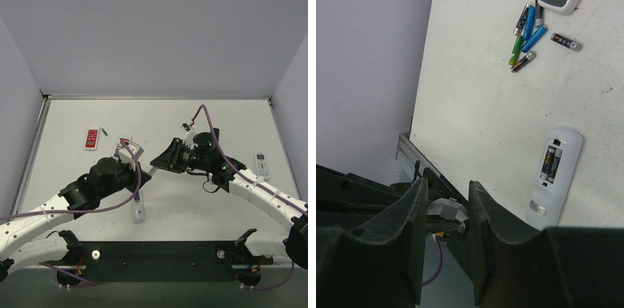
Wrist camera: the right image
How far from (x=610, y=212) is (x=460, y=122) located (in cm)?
31.3

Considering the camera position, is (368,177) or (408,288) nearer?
(408,288)

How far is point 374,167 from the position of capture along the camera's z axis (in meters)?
0.764

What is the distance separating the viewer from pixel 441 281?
59.1 centimetres

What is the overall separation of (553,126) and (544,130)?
1.5 cm

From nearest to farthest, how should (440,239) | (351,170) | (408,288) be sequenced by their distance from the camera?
1. (408,288)
2. (440,239)
3. (351,170)

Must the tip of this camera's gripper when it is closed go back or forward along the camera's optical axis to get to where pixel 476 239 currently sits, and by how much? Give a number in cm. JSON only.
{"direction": "back", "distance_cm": 5.1}

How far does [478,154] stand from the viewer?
1.537ft

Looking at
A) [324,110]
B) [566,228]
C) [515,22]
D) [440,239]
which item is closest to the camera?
[566,228]

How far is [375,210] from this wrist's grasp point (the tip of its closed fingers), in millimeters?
60

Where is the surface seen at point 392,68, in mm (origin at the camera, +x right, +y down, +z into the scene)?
(-208, -229, 660)

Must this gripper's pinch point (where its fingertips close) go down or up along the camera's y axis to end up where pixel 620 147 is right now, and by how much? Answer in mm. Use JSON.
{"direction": "up", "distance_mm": 25}

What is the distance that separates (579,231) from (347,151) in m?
0.752

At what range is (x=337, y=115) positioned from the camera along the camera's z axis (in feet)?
2.077

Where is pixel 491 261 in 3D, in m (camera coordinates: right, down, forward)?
(0.005, 0.027, 0.064)

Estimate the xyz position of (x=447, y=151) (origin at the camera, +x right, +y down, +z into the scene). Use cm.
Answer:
(-5.1, -0.5, 55.5)

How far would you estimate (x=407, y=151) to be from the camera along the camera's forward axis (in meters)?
0.707

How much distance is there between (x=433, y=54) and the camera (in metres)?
0.589

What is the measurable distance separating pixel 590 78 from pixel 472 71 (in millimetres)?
232

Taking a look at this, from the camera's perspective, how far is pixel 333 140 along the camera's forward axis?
0.655 m

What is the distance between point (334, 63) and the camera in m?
0.577

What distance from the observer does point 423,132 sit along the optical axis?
0.645m

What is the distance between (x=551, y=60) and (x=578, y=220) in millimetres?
208

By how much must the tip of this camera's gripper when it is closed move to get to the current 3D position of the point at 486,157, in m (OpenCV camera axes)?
(0.041, -0.013, 0.303)

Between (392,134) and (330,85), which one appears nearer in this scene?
(330,85)

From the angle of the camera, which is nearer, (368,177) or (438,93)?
(438,93)

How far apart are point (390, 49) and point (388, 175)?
0.384 m
